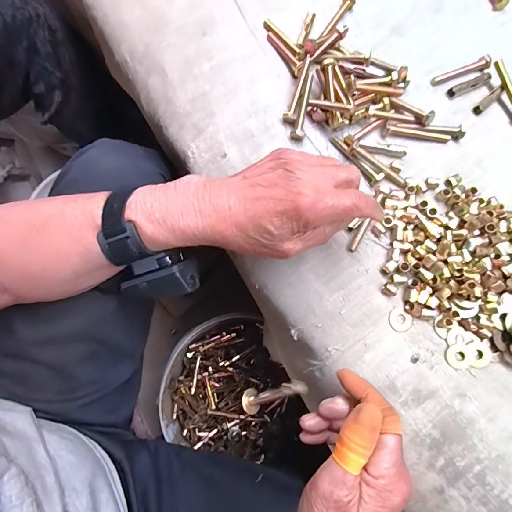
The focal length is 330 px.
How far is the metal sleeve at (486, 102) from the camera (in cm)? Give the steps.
Endpoints: (473, 113), (503, 88)
True size ≈ 4.0 cm
Apparent size = √((503 − 473)² + (113 − 88)²) = 39 px
Distance = focal length × true size ÷ apparent size = 330 × 4.0 ÷ 39 = 33.8 cm
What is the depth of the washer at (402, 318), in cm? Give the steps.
Endpoints: (399, 307), (399, 332)
True size ≈ 2.2 cm
Apparent size = 332 − 307 = 25 px
Distance = focal length × true size ÷ apparent size = 330 × 2.2 ÷ 25 = 29.0 cm
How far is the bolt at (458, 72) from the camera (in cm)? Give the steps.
Endpoints: (431, 85), (491, 60)
True size ≈ 6.7 cm
Apparent size = √((491 − 431)² + (85 − 60)²) = 65 px
Distance = focal length × true size ÷ apparent size = 330 × 6.7 ÷ 65 = 34.0 cm
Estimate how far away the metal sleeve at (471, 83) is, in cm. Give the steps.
Endpoints: (447, 95), (491, 74)
True size ≈ 5.0 cm
Apparent size = √((491 − 447)² + (95 − 74)²) = 49 px
Distance = focal length × true size ÷ apparent size = 330 × 5.0 ÷ 49 = 33.7 cm
